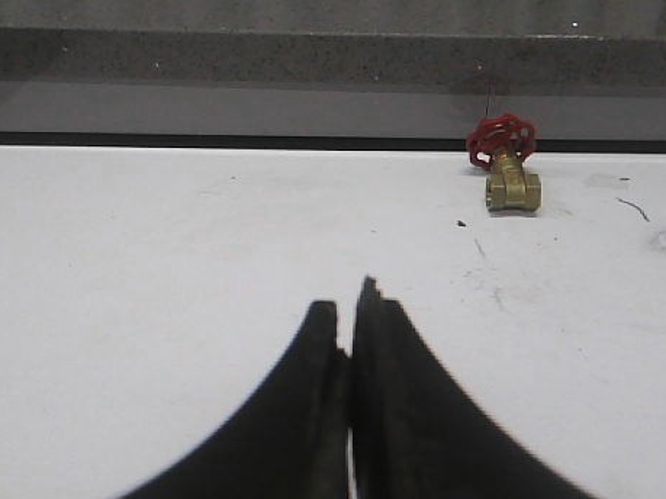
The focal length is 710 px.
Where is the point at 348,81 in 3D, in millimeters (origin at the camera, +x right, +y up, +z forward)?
(12, 130, 544)

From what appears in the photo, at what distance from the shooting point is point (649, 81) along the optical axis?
1.748ft

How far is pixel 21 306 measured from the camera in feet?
1.331

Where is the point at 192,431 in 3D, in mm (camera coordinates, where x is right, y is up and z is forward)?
(-63, -81, 330)

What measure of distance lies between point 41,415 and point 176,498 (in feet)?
0.995

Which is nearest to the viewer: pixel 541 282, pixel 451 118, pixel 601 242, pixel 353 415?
pixel 353 415

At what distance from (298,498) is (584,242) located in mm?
425

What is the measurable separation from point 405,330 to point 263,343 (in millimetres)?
278

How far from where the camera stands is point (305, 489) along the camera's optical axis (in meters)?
0.069

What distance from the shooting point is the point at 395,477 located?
73mm

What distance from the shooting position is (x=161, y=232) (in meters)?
0.470

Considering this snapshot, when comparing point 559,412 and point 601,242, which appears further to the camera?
point 601,242

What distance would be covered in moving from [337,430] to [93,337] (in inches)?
12.67

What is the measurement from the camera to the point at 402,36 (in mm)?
520

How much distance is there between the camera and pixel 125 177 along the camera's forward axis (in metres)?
0.533

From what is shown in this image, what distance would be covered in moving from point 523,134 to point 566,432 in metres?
0.269

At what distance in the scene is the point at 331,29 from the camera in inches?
20.89

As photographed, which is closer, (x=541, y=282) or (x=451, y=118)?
(x=541, y=282)

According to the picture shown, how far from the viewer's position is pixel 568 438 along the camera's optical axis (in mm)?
323

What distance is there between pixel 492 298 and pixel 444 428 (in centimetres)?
33.8

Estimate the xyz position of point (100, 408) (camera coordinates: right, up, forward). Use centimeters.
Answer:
(-10.7, -7.3, 34.3)

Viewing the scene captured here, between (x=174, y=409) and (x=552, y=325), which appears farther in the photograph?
(x=552, y=325)

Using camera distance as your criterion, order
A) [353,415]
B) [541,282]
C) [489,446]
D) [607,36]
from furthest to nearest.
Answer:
1. [607,36]
2. [541,282]
3. [353,415]
4. [489,446]
